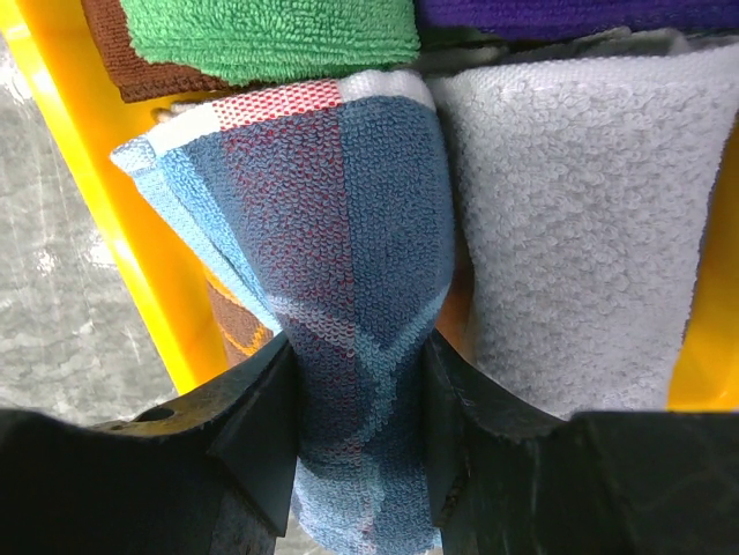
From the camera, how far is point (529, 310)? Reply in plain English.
The estimated depth of point (529, 310) from the camera is 123 mm.
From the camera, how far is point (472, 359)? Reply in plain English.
The estimated depth of point (472, 359) from the camera is 149 mm.
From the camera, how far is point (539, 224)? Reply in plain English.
The estimated depth of point (539, 224) from the camera is 108 mm.
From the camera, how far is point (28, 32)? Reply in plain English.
The estimated depth of point (28, 32) from the camera is 136 mm.
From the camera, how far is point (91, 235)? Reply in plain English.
The estimated depth of point (91, 235) from the camera is 239 mm.
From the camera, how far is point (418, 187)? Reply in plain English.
The estimated depth of point (418, 187) from the camera is 105 mm.
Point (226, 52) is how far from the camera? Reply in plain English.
Seen from the camera, point (226, 52) lies at a depth of 88 mm.
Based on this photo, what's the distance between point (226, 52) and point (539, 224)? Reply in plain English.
The distance separating point (226, 52) and point (539, 224) is roughly 78 mm.
